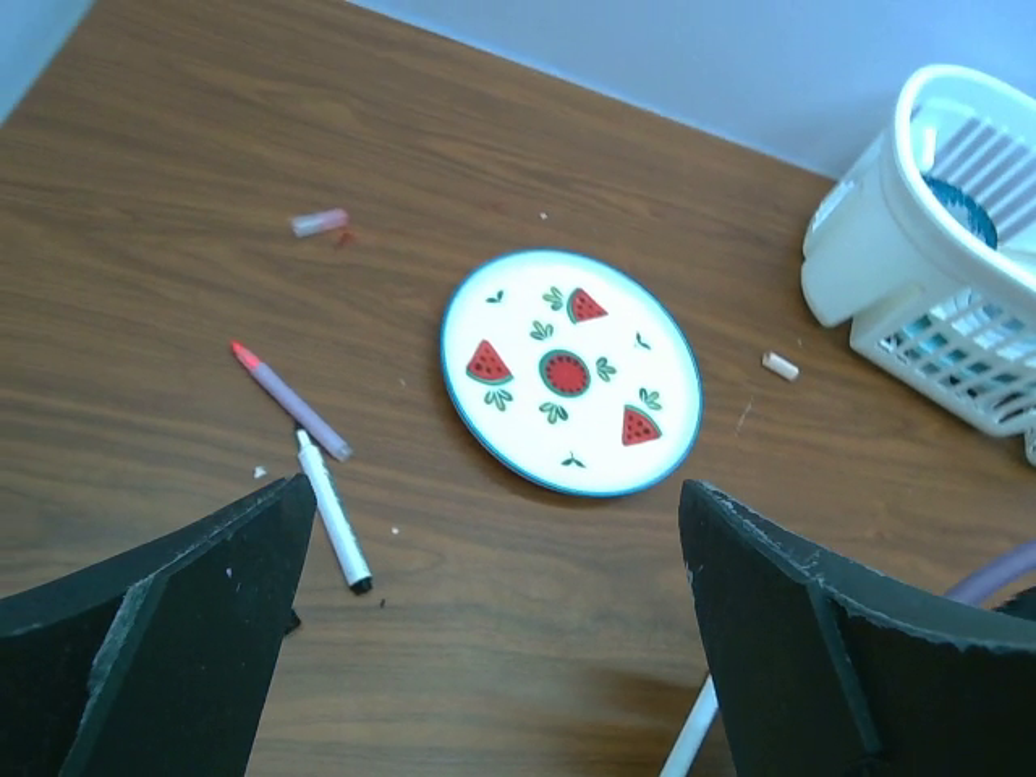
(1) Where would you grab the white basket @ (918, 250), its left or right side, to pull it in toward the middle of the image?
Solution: Left
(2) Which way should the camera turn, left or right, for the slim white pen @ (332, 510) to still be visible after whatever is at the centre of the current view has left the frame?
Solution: Left
